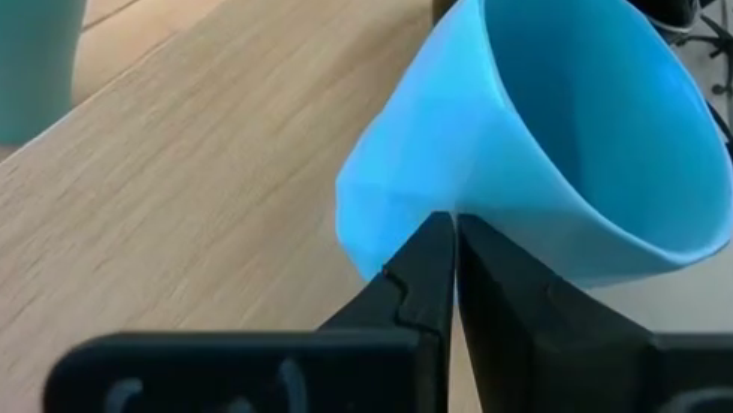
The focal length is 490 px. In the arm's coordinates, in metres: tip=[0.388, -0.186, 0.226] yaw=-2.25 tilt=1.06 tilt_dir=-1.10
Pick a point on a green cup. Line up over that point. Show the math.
Green cup: pixel (2, 9)
Spot straight below the gripper: (455, 233)
Error right in the image ≈ -0.118 m
Error up in the image ≈ 0.092 m
Image right, in the arm's axes = (cos(yaw), sin(yaw)) = (cos(-2.25), sin(-2.25)) = (-0.628, -0.778)
Image up, in the arm's axes = (-sin(yaw), cos(yaw)) = (0.778, -0.628)
Move = error right · image right + error up · image up = -0.118 · (-0.628, -0.778) + 0.092 · (0.778, -0.628) = (0.146, 0.034) m
Goal = tip + move = (0.388, -0.186) + (0.146, 0.034) = (0.534, -0.152) m
Distance to move = √(0.146² + 0.034²) = 0.150 m
Already lined up (within 0.02 m)? 0.150 ≥ 0.02, so no
